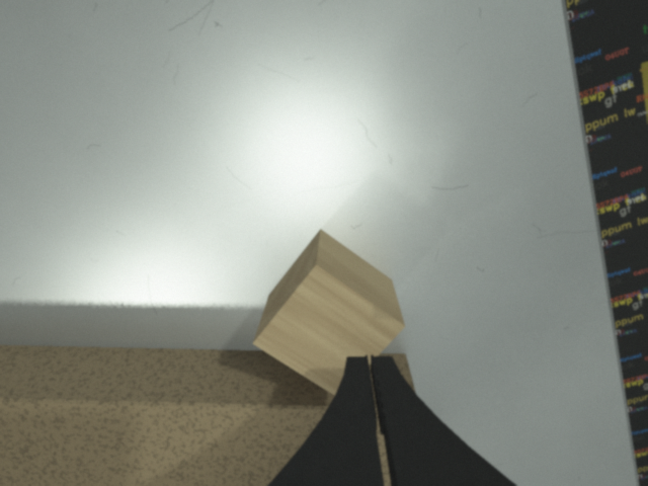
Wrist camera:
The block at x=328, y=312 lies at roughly 12.1 centimetres from the camera.
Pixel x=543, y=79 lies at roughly 12.7 centimetres from the camera.
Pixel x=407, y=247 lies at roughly 14.7 centimetres from the camera.
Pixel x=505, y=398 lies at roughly 16.7 centimetres from the camera.
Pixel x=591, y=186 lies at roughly 13.9 centimetres from the camera.
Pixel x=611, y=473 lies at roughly 17.8 centimetres from the camera.
